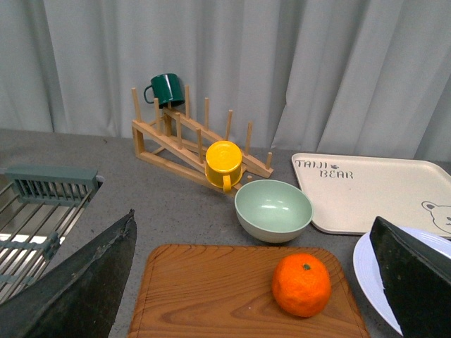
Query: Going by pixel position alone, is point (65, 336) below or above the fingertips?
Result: Point (65, 336) appears below the fingertips in the photo.
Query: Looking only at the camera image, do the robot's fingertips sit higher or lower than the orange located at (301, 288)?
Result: The robot's fingertips are higher in the camera image.
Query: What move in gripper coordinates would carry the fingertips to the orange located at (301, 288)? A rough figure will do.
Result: The hand-frame displacement from the fingertips to the orange located at (301, 288) is 3 inches to the right, 9 inches down and 6 inches forward.
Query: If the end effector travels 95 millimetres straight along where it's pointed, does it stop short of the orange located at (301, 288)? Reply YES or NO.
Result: YES
